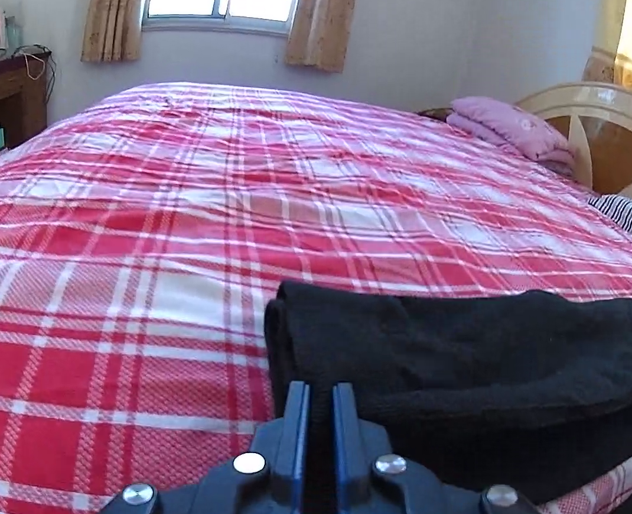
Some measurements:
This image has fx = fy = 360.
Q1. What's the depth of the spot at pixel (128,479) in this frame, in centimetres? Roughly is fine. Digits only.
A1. 11

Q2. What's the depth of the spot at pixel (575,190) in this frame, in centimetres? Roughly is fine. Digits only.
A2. 106

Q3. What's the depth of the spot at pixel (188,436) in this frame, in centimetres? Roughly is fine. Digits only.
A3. 14

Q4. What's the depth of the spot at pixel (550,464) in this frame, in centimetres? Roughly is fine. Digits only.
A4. 15

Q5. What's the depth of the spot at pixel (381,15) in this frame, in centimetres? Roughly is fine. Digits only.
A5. 200

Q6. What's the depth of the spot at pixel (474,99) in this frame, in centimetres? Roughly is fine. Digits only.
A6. 154

